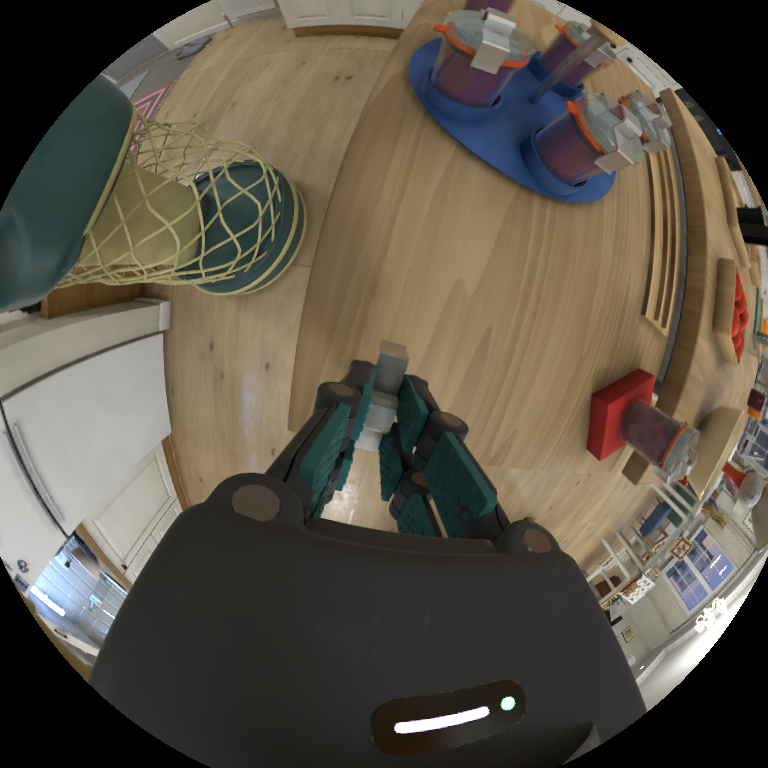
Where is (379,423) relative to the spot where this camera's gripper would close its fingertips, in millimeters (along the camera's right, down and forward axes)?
(1, 0, 4)

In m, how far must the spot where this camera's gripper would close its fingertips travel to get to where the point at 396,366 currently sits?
0.032

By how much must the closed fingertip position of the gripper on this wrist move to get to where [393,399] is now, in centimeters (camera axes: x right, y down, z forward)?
(0.8, -1.2, 0.6)

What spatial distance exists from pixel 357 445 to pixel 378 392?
0.038 meters

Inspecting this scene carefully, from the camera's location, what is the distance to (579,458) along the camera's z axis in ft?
0.798

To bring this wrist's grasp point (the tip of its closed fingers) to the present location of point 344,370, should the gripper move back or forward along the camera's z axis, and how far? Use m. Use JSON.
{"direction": "forward", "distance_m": 0.069}

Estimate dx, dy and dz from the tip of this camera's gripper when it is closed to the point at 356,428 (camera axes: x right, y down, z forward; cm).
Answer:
(-0.7, -0.3, -3.1)

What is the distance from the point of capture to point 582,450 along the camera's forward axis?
0.239 m

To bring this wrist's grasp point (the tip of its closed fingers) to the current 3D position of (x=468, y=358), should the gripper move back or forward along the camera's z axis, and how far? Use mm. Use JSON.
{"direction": "forward", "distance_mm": 68}

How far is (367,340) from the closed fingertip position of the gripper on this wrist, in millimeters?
82

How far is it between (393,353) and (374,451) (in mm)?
62

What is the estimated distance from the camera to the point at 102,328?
1.710 feet

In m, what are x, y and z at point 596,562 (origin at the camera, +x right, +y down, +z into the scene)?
(3.261, 2.739, 2.202)

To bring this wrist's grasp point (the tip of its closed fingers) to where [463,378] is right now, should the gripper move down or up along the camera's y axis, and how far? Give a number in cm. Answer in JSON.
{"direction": "up", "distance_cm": 2.5}

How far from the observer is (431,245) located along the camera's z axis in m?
0.165

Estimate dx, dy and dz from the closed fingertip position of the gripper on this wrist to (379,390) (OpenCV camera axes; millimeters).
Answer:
(1, -17, 11)

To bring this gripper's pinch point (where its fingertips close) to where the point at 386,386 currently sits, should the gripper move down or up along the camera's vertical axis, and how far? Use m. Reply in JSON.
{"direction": "up", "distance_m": 0.019}

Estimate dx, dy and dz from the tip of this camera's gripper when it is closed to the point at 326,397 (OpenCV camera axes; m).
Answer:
(-0.015, -0.016, -0.048)

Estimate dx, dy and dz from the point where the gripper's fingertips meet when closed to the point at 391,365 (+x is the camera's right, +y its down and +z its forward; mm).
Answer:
(7, -30, 7)
